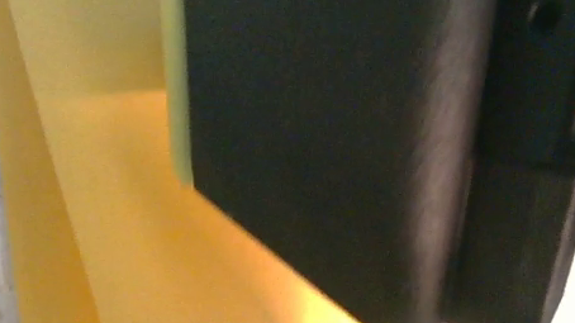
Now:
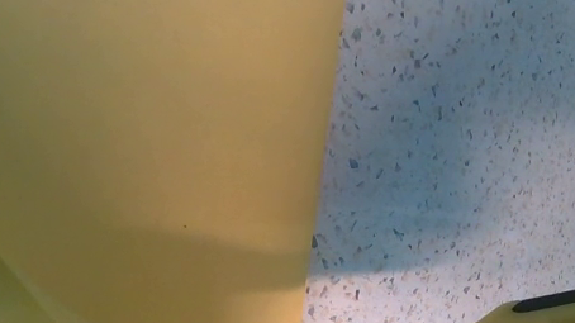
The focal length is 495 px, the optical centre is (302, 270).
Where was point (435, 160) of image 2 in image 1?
hidden
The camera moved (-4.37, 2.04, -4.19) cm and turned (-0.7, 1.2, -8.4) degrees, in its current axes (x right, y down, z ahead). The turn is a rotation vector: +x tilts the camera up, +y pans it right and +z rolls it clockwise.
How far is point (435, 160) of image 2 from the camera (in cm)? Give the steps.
Same point in image 1: hidden, so can't triangulate
Depth by eye ≈ 17.3 cm
